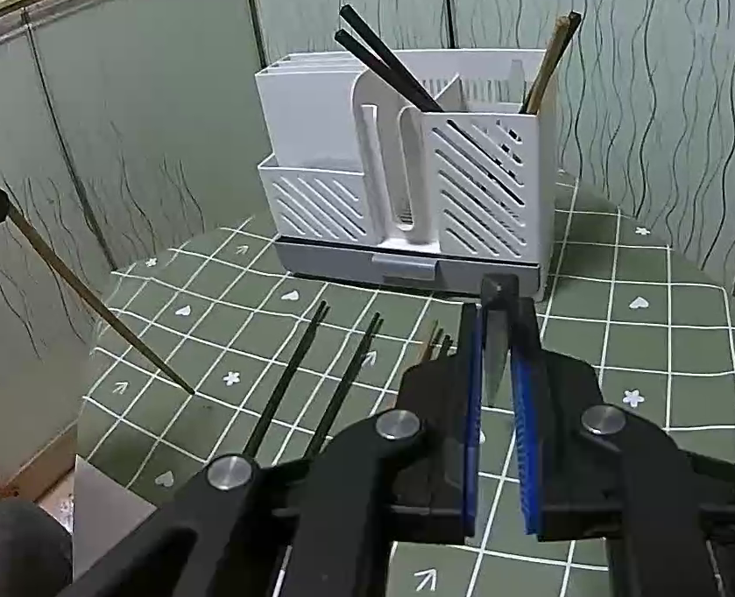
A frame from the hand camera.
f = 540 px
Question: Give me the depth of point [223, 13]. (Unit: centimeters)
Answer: 88.8

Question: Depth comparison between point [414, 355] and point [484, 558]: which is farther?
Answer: point [414, 355]

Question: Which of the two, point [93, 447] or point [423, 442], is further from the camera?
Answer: point [93, 447]

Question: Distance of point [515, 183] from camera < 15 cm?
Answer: No

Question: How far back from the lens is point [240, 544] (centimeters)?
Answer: 6.9

